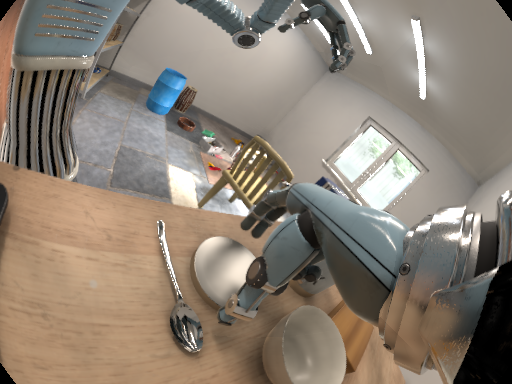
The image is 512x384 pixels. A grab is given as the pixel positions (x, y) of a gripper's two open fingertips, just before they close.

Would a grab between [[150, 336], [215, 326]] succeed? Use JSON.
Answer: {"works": true}

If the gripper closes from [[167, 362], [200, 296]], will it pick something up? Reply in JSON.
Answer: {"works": false, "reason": "blocked"}

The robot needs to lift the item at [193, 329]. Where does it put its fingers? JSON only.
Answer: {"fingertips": [[159, 292], [186, 290]]}

